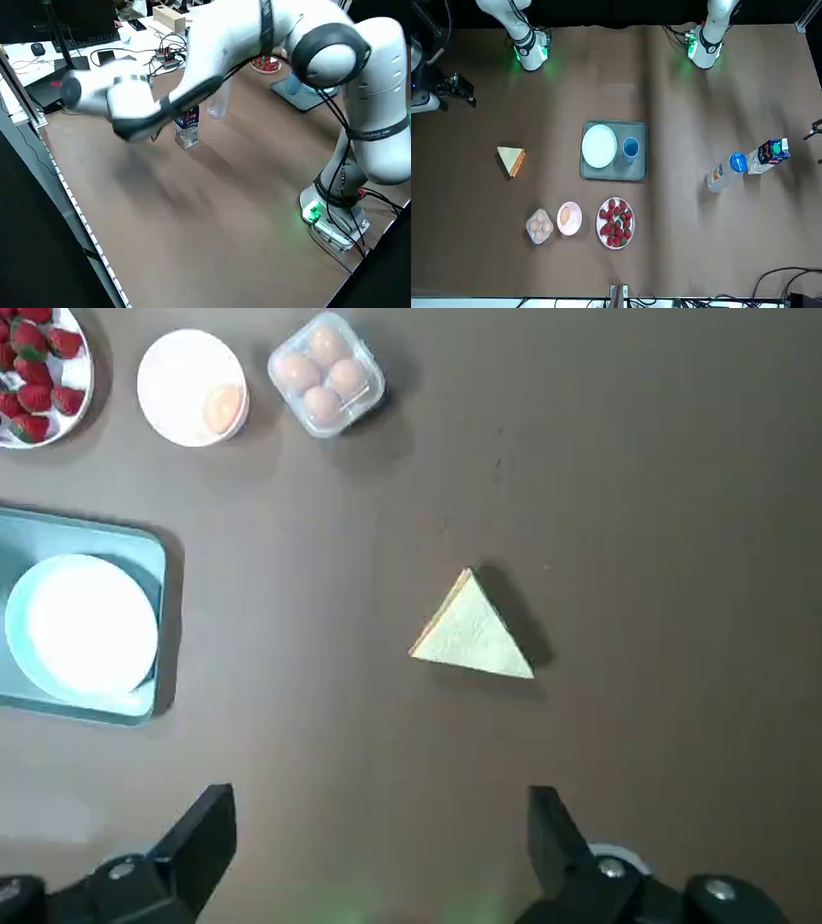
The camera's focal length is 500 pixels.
right of the claw: the sandwich wedge located at column 472, row 629? Return a boolean. -> true
Distance the end effector must still advance to come level with the sandwich wedge located at column 472, row 629? -> 16.2 in
